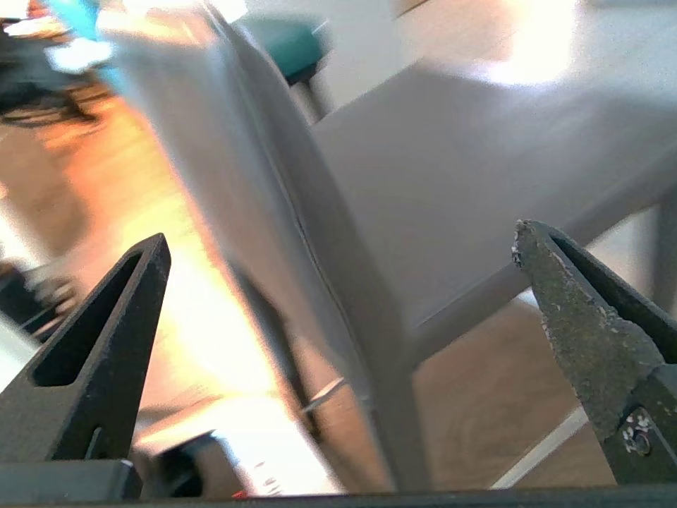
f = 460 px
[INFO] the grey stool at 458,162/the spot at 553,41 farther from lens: the spot at 553,41
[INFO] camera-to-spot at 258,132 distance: 19.3 centimeters
